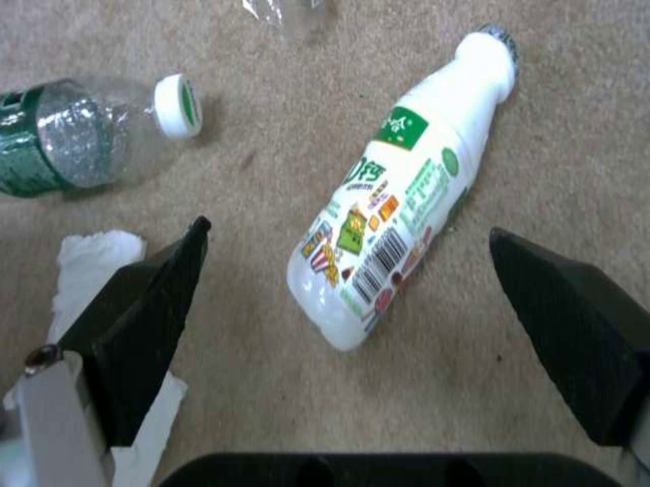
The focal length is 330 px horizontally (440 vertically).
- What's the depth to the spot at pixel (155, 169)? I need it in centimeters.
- about 25.2 centimeters
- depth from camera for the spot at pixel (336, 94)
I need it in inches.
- about 8.6 inches
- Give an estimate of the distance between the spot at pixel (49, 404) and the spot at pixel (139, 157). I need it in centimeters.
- about 20.3 centimeters
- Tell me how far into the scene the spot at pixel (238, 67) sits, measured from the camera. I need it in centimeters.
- about 24.4 centimeters
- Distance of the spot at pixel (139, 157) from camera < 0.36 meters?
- yes
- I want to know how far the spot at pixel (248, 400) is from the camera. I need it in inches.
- about 7.8 inches
